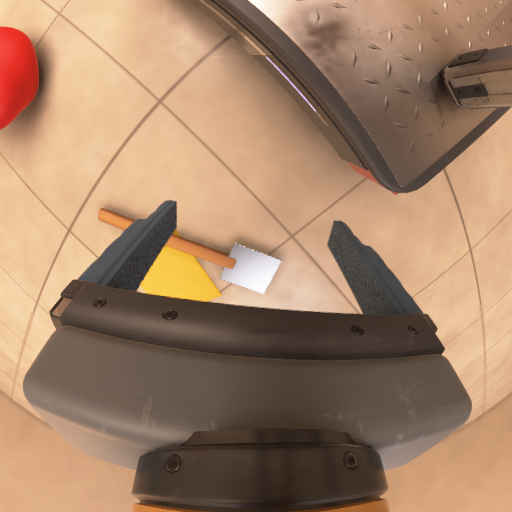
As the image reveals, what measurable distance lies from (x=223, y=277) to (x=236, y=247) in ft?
0.243

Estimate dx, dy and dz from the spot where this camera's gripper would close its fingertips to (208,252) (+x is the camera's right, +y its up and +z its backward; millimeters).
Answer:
(-90, -20, -277)

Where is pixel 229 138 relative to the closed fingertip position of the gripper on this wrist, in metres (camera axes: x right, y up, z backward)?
(-0.044, 0.171, -0.192)

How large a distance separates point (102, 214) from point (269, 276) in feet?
1.182

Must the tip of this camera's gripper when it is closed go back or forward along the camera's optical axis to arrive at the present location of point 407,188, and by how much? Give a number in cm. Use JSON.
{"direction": "forward", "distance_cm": 4.4}

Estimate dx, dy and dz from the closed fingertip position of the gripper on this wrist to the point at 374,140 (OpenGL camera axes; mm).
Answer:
(123, 92, -19)

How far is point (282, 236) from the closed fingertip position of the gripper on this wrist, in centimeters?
28.7

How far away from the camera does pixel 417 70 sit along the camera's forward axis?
182mm

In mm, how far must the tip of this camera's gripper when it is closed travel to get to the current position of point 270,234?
282

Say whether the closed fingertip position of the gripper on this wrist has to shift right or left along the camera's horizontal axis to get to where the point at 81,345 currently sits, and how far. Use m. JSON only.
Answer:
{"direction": "left", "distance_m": 0.045}

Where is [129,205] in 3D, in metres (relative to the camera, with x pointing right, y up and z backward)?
(-0.247, 0.099, -0.451)

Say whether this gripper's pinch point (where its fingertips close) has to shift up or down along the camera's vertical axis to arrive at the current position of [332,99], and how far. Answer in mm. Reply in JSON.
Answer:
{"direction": "up", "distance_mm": 124}

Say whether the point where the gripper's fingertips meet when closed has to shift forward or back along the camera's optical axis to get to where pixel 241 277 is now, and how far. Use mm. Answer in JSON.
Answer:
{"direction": "forward", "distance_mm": 309}

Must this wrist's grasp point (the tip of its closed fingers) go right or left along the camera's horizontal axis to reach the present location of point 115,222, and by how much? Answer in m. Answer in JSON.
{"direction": "left", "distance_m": 0.275}

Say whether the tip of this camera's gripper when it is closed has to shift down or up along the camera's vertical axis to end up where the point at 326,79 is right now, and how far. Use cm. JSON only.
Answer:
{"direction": "up", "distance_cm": 14.2}

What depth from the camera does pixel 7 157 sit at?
1.217ft

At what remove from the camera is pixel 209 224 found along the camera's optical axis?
475 millimetres

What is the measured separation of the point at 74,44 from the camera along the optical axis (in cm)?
27.9

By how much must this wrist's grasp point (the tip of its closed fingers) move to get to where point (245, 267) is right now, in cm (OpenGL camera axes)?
(-2.0, -5.0, -29.7)
